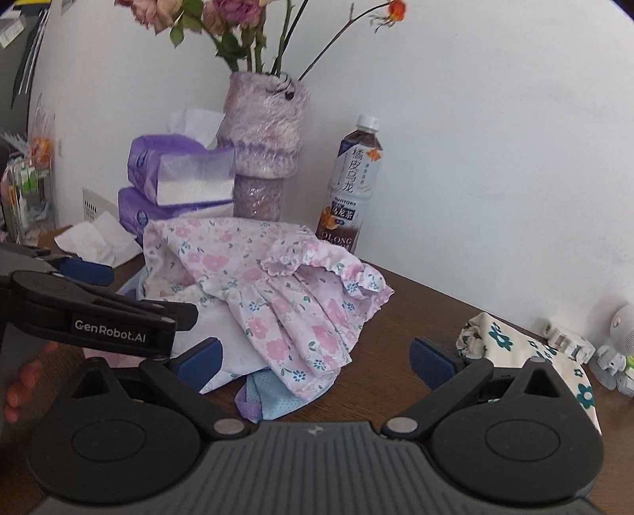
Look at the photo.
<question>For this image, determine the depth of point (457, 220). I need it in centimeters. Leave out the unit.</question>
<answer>39.5</answer>
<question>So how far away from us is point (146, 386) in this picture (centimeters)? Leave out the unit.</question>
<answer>7.3</answer>
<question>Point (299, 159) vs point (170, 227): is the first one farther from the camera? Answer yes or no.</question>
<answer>yes</answer>
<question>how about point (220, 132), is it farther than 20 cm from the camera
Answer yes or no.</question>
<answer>yes</answer>
